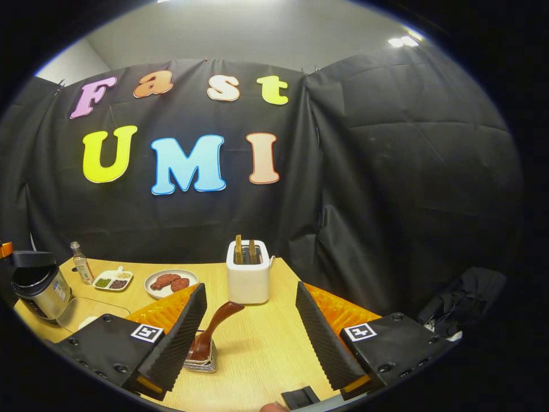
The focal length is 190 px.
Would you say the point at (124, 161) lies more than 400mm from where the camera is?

yep

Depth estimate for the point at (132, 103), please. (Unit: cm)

about 62.0cm

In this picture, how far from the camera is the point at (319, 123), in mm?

about 979mm

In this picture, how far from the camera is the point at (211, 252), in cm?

about 88.9cm

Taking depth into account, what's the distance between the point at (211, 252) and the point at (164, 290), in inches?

about 16.4in

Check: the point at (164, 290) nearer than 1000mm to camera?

yep

